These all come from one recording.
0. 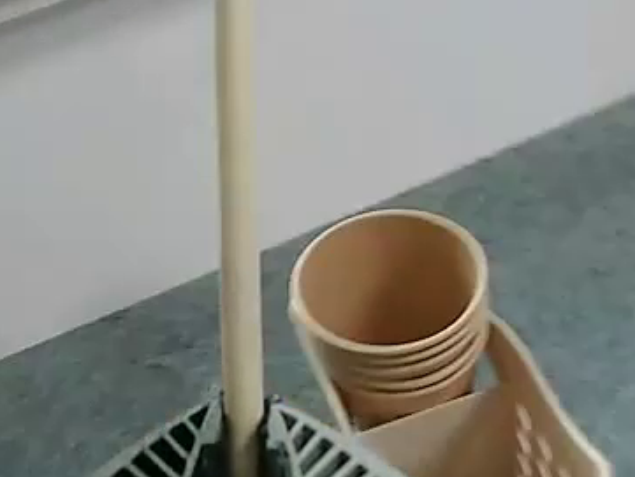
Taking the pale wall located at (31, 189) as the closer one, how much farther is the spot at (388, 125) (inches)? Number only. 3.8
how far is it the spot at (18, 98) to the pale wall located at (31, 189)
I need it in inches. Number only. 2.8
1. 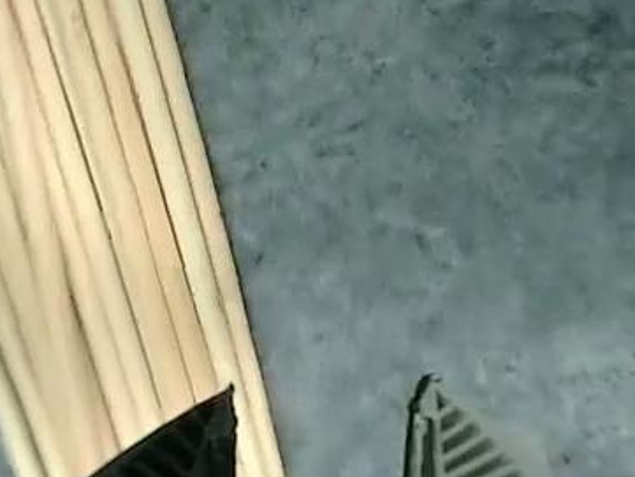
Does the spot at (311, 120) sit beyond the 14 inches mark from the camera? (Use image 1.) nope
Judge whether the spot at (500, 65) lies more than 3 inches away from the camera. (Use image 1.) yep
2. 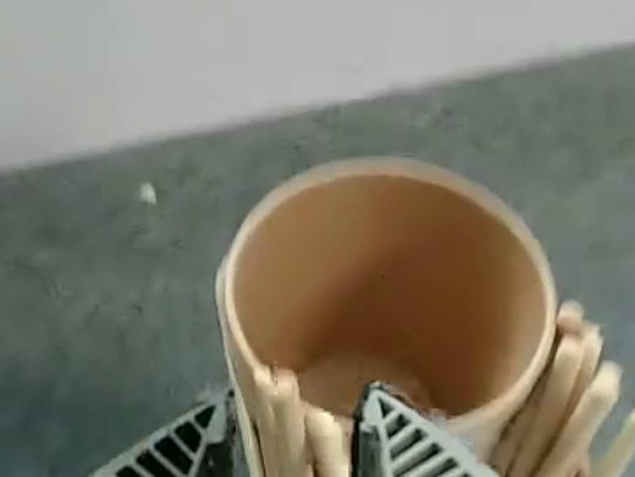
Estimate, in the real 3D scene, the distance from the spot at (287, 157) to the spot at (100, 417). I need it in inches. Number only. 7.9
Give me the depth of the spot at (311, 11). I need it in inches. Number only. 18.3
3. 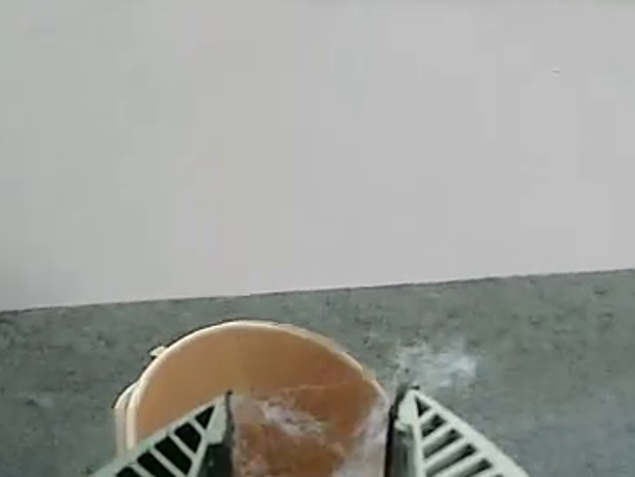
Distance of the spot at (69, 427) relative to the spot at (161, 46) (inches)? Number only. 7.9
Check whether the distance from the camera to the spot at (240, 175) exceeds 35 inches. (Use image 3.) nope
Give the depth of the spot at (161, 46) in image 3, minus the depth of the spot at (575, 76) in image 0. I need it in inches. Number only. -13.1
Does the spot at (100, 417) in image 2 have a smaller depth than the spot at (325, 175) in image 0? yep
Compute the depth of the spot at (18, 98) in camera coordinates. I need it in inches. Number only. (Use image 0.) 21.1
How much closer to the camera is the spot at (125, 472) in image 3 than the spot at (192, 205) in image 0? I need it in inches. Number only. 21.1
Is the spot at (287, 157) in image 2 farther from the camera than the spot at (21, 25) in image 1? yep
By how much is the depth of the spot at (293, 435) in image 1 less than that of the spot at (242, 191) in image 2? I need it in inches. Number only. 11.2
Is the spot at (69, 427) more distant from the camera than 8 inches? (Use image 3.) yep
